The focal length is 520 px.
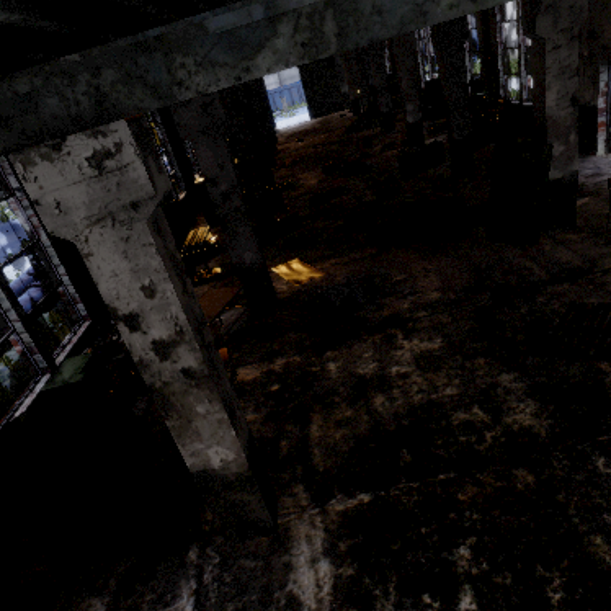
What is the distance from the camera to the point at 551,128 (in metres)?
9.65

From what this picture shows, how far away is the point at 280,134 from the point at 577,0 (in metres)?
33.0

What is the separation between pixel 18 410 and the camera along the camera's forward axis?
278 inches

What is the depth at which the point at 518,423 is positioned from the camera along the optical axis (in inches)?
225

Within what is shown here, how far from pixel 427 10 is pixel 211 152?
254 inches

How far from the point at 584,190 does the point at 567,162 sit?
2836 mm

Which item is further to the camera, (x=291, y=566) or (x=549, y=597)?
(x=291, y=566)

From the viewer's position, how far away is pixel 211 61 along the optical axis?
362 cm

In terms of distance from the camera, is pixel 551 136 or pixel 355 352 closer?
pixel 355 352

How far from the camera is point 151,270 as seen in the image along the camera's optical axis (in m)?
4.02

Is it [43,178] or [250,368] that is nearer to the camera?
[43,178]

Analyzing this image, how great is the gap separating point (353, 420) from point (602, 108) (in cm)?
1191

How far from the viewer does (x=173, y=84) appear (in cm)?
367

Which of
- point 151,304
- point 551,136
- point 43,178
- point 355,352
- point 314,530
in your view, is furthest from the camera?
point 551,136

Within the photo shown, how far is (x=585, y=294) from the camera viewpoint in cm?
795

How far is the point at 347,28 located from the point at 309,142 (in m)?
29.5

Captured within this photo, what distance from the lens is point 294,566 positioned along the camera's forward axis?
184 inches

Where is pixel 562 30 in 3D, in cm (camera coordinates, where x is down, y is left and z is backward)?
(-429, -413, -911)

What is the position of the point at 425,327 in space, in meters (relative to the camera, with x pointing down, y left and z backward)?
(0.41, -1.92, -8.33)

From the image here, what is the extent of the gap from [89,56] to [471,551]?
4.67 m

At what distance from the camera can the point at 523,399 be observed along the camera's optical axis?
6079mm

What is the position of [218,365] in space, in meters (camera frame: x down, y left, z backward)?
(0.57, 0.79, -4.72)

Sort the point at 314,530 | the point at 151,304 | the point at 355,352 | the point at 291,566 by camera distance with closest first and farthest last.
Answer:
1. the point at 151,304
2. the point at 291,566
3. the point at 314,530
4. the point at 355,352
